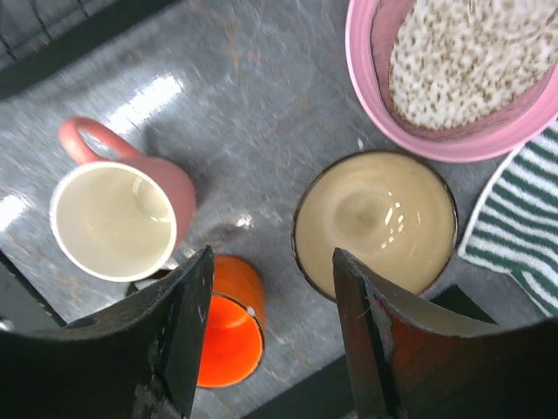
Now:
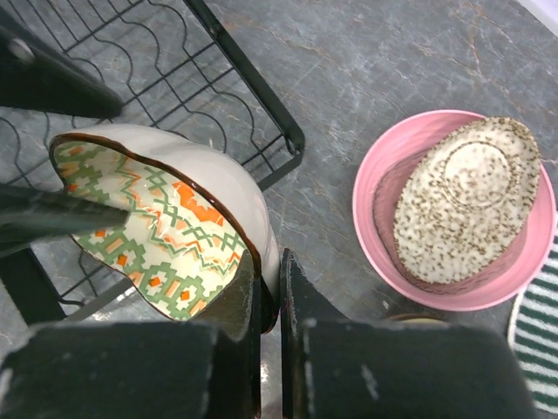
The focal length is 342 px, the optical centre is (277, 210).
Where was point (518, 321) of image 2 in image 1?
[495, 185]
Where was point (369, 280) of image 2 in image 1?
[348, 113]
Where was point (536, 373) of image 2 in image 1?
[494, 234]
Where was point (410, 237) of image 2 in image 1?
[408, 67]
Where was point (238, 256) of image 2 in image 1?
out of view
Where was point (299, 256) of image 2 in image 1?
[272, 70]
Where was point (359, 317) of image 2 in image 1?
[327, 152]
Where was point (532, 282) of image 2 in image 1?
[527, 145]
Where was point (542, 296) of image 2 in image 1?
[532, 163]
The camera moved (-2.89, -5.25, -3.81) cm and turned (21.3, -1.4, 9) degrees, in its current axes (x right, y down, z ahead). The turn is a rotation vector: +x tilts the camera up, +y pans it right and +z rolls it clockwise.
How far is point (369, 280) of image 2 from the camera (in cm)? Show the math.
In image 1: (348, 113)
Lens distortion: small
Without the rotation = (348, 113) rotated by (-21.3, 1.4, -9) degrees = (348, 232)
Disparity in y = 232 − 280 = -48 px
Pixels from centre = 232 − 210 = 22 px
Depth = (focal length × move down − pixels from centre × move ahead) ÷ disparity = (342 × (-5.25) − 22 × (-3.81)) ÷ (-48) = (-1795.5 − (-83.82)) ÷ (-48) = -1711.68 ÷ (-48) = 35.7 cm
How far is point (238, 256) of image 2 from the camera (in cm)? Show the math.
In image 1: out of view, so can't triangulate
Depth ≈ 15.7 cm
